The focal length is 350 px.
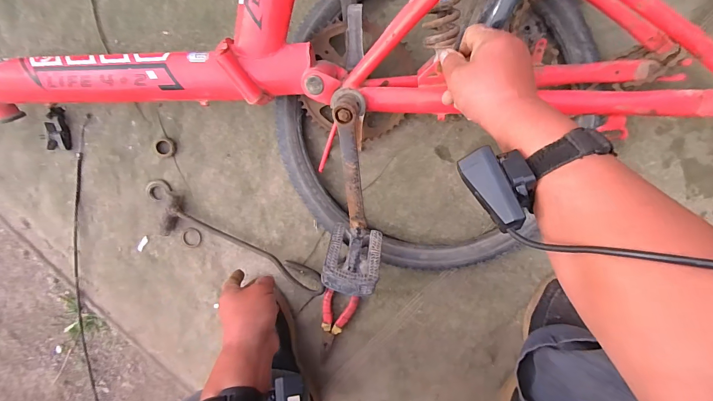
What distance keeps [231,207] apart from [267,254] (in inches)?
3.89

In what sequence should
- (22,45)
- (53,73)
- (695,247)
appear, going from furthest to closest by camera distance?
(22,45)
(53,73)
(695,247)

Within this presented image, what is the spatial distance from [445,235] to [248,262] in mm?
336

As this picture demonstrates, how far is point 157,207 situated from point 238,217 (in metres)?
0.140

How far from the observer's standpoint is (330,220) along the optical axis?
0.535 meters

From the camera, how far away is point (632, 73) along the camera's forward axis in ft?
1.514

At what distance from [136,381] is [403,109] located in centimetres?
71.0

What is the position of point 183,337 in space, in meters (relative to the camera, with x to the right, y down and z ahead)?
(-0.315, 0.249, 0.636)

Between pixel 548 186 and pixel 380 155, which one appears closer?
pixel 548 186

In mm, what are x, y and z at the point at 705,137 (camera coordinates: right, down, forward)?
(517, -93, 507)

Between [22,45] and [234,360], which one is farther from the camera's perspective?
[22,45]

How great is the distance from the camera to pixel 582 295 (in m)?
0.237

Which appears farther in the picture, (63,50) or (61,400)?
(61,400)

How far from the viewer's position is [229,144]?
57.0 cm

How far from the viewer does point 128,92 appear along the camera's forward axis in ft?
1.544

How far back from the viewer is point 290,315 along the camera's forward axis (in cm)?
59.7

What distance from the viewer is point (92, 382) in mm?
694

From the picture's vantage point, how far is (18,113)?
0.521 m

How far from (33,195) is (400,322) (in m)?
0.664

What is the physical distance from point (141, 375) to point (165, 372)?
0.053 m

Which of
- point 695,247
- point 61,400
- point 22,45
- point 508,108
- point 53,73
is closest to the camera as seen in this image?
point 695,247

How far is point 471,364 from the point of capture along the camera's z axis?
1.915 feet

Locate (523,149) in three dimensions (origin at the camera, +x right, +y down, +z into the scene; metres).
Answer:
(0.136, -0.042, 0.281)
